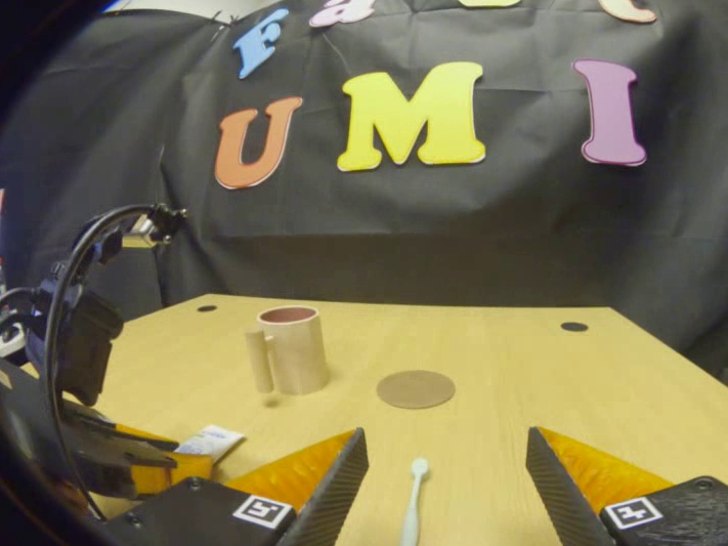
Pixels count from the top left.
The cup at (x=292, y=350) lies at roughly 13.7 inches from the camera.
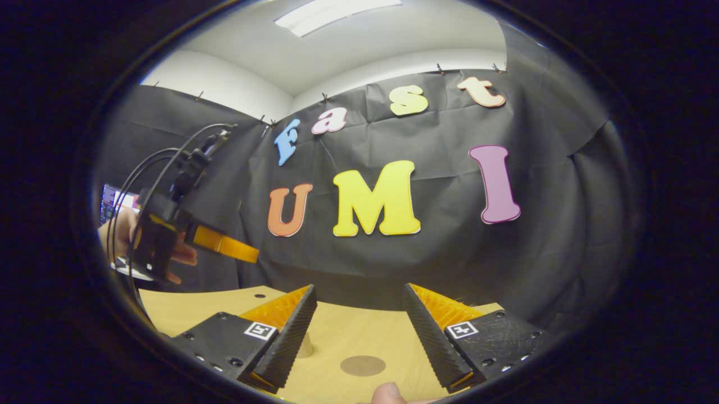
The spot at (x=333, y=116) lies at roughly 38.4 inches from the camera.
